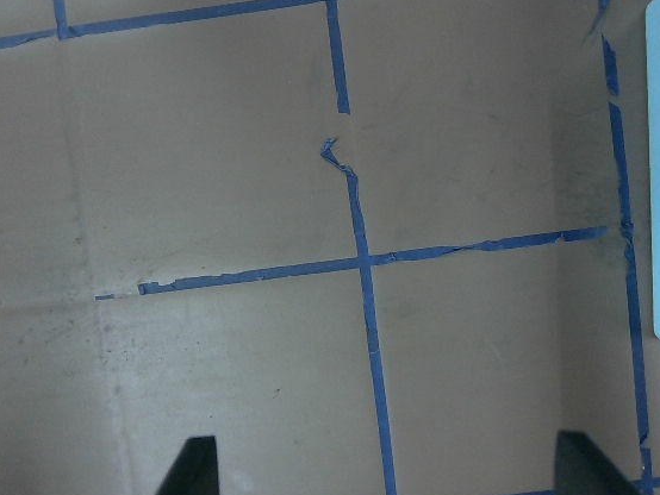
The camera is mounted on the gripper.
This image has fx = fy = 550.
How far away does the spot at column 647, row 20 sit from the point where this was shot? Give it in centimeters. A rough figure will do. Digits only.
47
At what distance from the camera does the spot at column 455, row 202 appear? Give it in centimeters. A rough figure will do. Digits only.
49
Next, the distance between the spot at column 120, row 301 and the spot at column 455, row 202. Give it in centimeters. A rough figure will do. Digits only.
32
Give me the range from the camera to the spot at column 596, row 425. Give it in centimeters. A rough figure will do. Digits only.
51
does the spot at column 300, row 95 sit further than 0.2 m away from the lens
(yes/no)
yes
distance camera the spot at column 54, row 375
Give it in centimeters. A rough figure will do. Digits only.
53
